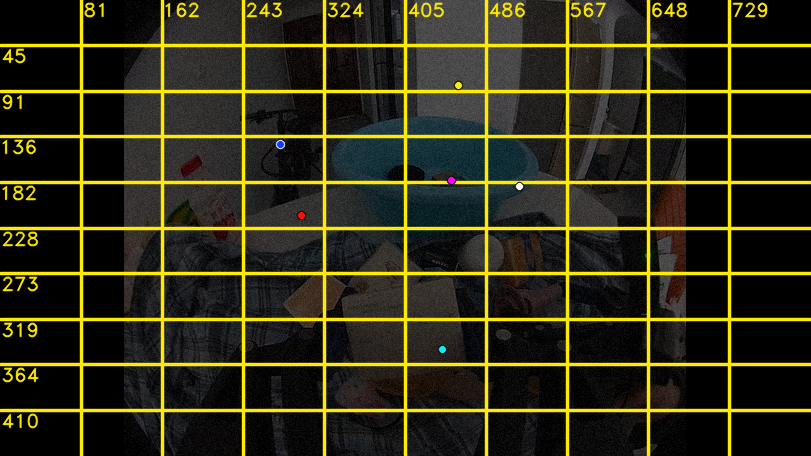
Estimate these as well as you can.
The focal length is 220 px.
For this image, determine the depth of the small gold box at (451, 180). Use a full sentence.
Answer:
The range from the camera to the small gold box at (451, 180) is 386 mm.
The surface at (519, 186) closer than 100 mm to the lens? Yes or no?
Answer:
no
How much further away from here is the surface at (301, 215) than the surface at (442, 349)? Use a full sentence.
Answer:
The depth of the surface at (301, 215) exceeds that of the surface at (442, 349) by 287 mm.
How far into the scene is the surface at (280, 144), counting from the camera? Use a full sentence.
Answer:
The surface at (280, 144) sits 1008 mm from the camera.
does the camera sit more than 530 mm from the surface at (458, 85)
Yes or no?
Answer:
yes
